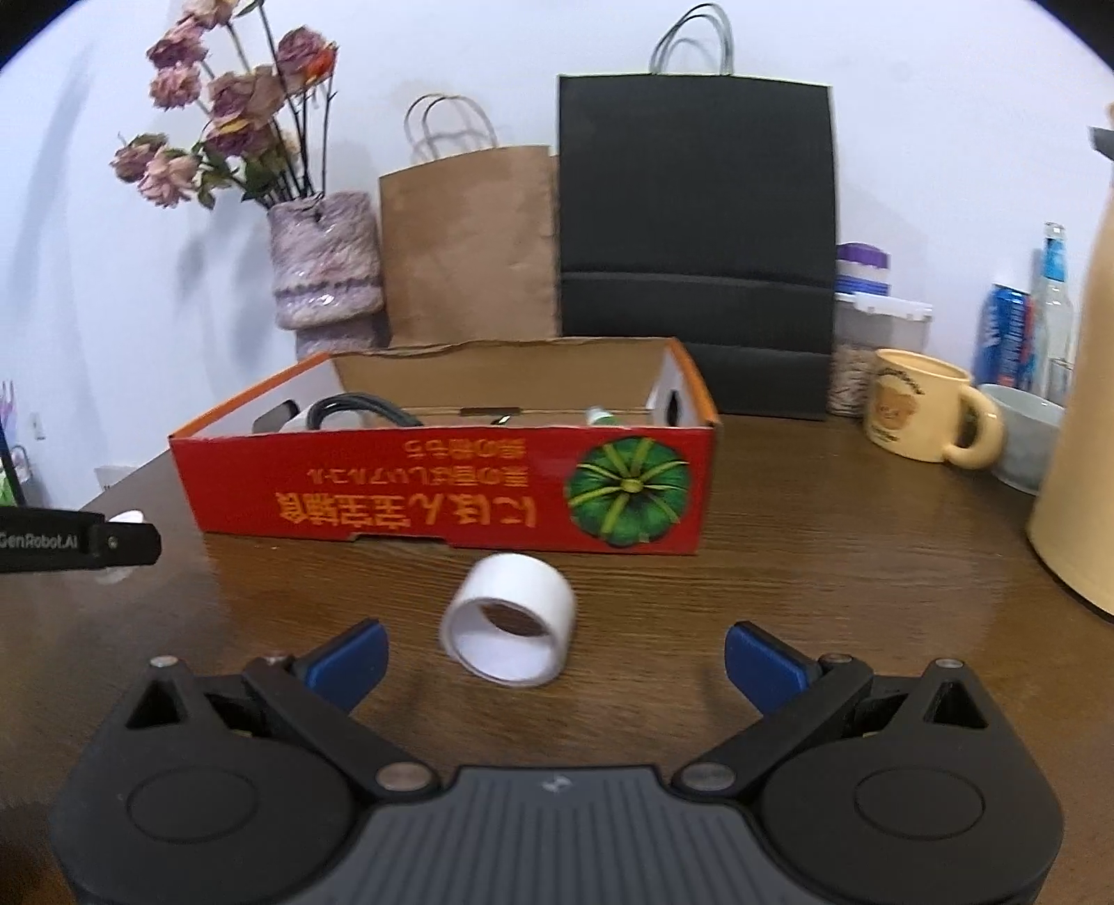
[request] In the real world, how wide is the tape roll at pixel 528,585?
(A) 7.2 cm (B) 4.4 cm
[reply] (B) 4.4 cm
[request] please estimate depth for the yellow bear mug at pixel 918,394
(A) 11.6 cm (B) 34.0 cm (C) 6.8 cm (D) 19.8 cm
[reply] (B) 34.0 cm
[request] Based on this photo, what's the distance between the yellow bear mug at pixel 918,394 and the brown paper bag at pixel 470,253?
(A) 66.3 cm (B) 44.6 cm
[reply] (B) 44.6 cm
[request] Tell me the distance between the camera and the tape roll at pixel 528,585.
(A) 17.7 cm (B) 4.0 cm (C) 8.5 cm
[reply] (A) 17.7 cm
